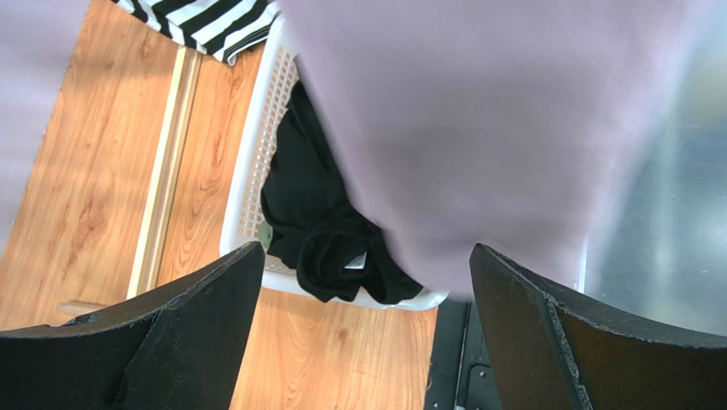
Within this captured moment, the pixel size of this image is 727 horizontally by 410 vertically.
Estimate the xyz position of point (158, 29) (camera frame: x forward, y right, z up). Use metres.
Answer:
(0.527, -0.305, 0.258)

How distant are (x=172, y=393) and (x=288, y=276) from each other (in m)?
0.325

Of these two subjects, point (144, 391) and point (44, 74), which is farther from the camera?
point (44, 74)

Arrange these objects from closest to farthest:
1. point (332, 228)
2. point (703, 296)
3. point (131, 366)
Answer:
point (131, 366), point (332, 228), point (703, 296)

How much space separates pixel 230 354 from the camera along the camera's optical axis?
11.5 centimetres

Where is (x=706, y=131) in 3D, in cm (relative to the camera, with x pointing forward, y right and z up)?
(45.1, 41.6, 9.5)

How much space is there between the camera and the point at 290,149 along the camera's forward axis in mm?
369

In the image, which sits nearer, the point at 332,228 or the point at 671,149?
the point at 332,228

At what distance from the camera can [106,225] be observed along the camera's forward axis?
57.6cm

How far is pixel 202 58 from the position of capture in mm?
604

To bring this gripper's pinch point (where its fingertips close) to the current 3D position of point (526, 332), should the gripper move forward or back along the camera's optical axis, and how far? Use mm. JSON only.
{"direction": "back", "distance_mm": 52}

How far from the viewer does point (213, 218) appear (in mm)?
546

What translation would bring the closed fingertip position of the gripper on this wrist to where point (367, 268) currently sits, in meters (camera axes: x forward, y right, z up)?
(0.204, -0.001, -0.039)

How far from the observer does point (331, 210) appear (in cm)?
36.4

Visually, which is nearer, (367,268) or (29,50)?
(367,268)

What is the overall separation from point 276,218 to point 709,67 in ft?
1.871

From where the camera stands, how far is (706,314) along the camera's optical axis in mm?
413

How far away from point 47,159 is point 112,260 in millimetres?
233

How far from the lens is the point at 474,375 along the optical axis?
0.439m

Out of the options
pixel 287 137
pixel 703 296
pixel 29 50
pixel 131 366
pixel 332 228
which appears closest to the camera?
pixel 131 366

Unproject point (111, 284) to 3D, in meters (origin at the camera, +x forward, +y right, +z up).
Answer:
(0.555, -0.393, -0.115)

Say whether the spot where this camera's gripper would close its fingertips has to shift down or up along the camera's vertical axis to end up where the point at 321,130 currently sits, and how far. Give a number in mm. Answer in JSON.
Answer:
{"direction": "up", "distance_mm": 93}

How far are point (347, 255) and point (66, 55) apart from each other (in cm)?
68.1

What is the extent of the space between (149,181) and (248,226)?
0.249m

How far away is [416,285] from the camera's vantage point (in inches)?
14.10

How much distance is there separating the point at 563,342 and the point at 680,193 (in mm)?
496

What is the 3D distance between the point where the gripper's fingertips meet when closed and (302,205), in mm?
237
